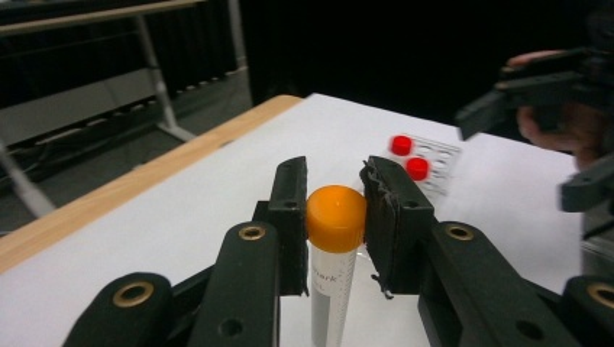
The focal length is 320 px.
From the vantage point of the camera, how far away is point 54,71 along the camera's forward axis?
5.103ft

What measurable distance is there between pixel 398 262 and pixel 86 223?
1.545 ft

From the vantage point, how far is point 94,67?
1688 mm

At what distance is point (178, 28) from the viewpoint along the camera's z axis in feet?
7.070

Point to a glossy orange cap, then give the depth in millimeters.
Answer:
(335, 217), 86 millimeters

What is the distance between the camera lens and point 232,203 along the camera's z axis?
0.420 meters

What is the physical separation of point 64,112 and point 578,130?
6.027 feet

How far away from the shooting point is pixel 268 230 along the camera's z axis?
0.072 m

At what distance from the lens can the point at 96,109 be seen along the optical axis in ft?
5.124

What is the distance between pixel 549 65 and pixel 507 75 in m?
0.027

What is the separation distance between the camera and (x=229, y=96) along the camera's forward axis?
2.321m

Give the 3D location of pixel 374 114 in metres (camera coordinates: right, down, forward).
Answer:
(0.133, -0.117, 0.620)

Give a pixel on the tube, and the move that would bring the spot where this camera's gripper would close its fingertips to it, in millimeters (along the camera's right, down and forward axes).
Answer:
(332,285), offset (-1, 30, -7)

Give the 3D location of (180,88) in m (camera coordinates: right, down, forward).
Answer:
(-0.939, -0.632, 2.326)

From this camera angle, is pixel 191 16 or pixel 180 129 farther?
pixel 191 16

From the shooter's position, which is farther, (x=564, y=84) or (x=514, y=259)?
(x=514, y=259)

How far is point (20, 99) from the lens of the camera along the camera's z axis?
1.485 meters

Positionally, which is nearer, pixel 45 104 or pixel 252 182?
pixel 252 182

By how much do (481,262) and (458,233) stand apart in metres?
0.011
